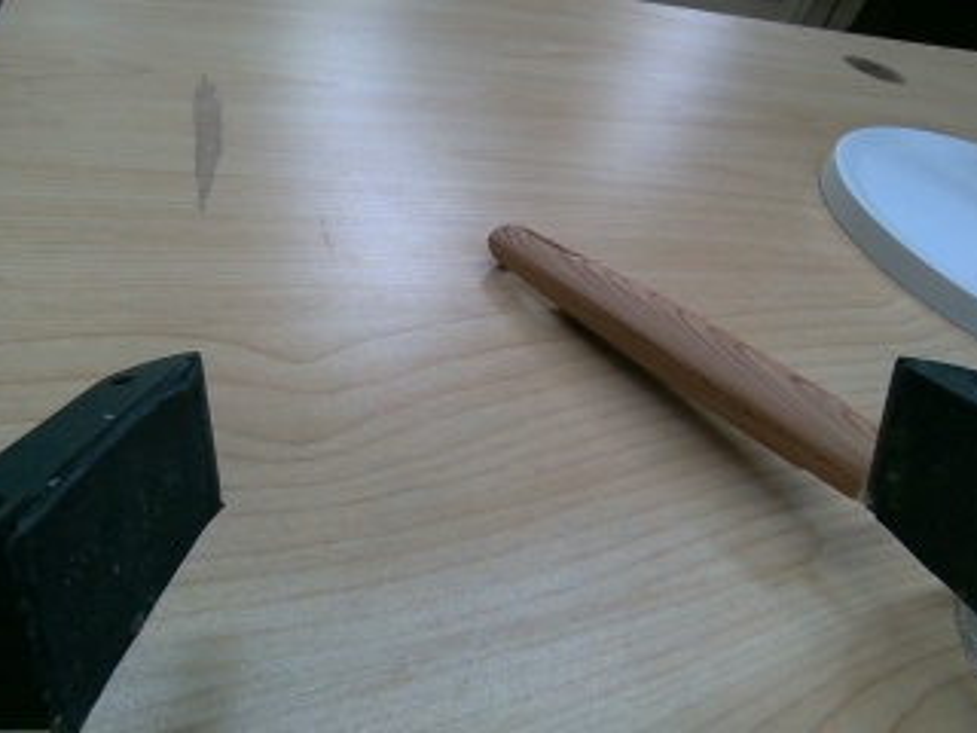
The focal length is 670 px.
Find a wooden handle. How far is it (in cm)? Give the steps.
Location: (682, 352)
Edges: (664, 384), (703, 319)
Apparent size = √((703 - 664)² + (384 - 319)²) = 76 px
Physical size ≈ 1.9 cm
Depth = focal length · physical size / apparent size = 670 · 1.9 / 76 = 16.8 cm
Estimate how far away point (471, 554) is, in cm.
13.3
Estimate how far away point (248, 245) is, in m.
0.19
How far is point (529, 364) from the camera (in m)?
0.18
